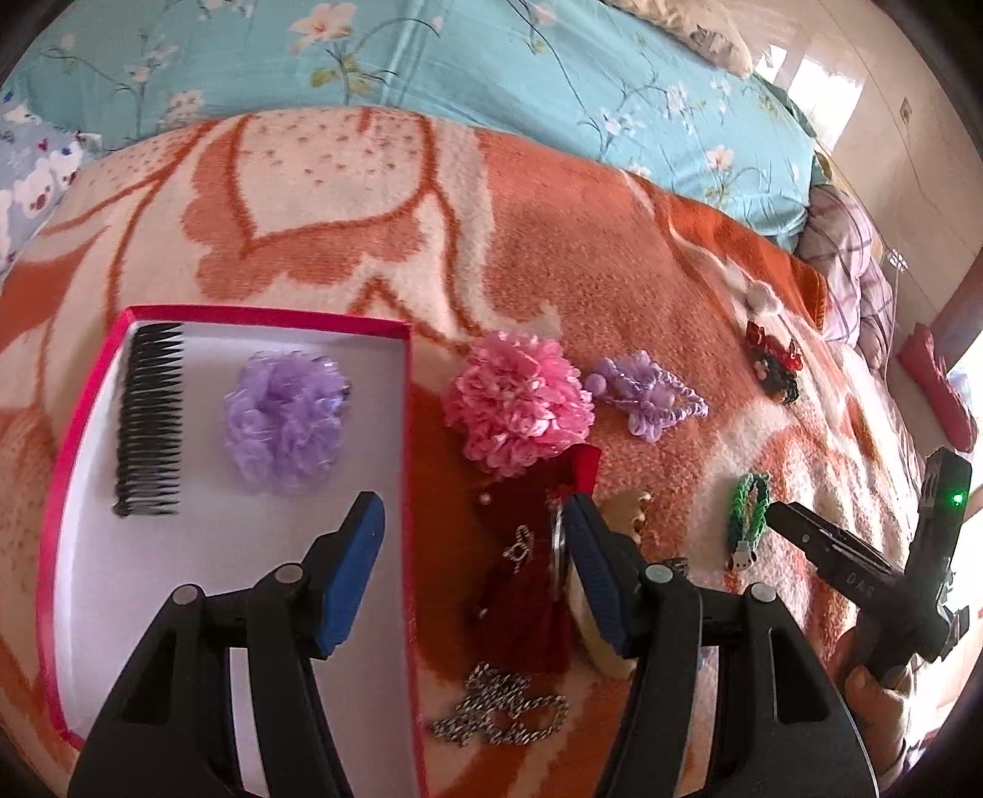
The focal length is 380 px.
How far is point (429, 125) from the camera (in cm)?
30.4
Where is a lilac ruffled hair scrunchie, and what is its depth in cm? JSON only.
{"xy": [283, 421], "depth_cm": 17.6}
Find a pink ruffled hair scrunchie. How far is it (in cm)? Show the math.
Location: (520, 402)
Edge pixels: (455, 429), (575, 368)
Apparent size = √((575 - 455)² + (429 - 368)²) = 135 px
Real size ≈ 8.4 cm
Depth = focal length · real size / apparent size = 380 · 8.4 / 135 = 23.6 cm
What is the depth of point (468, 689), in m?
0.159
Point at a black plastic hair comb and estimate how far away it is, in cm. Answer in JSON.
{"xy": [151, 418], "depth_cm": 16.6}
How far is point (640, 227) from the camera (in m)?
0.401
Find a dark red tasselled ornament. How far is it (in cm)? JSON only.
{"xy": [529, 590], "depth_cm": 17.2}
